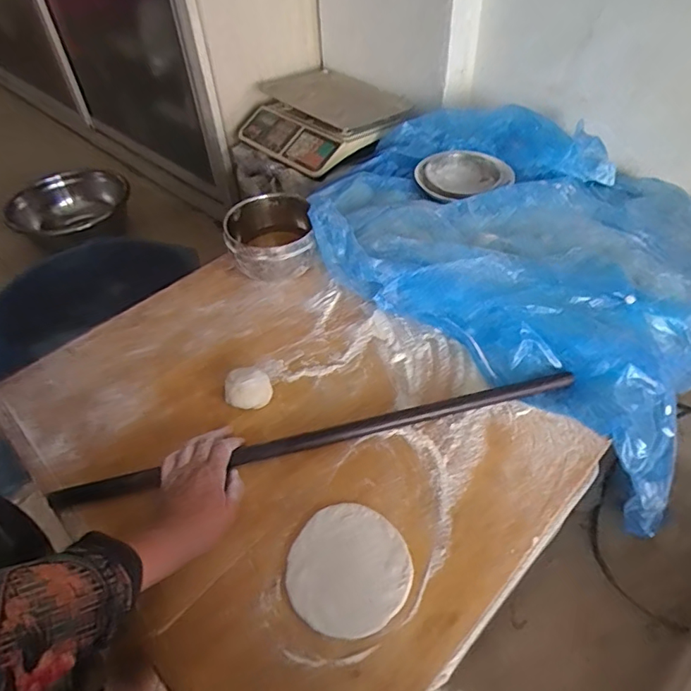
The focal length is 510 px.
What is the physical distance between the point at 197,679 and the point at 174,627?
0.185 ft

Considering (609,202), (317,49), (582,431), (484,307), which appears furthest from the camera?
(317,49)

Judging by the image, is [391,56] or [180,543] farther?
[391,56]

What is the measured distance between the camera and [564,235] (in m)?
0.87

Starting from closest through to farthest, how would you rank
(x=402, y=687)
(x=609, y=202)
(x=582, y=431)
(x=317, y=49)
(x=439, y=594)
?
(x=402, y=687)
(x=439, y=594)
(x=582, y=431)
(x=609, y=202)
(x=317, y=49)

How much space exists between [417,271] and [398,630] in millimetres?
474

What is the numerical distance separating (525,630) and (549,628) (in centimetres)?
3.7

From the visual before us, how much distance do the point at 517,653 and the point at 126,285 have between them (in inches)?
41.20

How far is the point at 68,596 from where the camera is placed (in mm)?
418

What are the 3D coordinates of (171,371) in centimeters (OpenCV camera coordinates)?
(-25.9, 3.9, 76.5)

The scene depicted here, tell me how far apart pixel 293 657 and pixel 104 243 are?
1.08 meters

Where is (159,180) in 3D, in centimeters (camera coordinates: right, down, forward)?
(-72.3, -64.2, 198.4)

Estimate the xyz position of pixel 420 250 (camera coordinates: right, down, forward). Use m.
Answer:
(0.120, -0.151, 0.811)

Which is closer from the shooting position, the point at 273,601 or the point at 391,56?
the point at 273,601

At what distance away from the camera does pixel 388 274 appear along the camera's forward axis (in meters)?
0.78

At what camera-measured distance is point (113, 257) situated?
1227mm

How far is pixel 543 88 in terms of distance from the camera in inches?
42.15

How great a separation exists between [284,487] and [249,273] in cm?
40.1

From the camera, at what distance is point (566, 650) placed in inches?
29.72

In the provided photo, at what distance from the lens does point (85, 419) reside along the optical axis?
715 millimetres

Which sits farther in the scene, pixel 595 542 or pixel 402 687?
pixel 595 542

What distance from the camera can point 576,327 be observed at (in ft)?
2.28

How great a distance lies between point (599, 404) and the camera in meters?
0.65
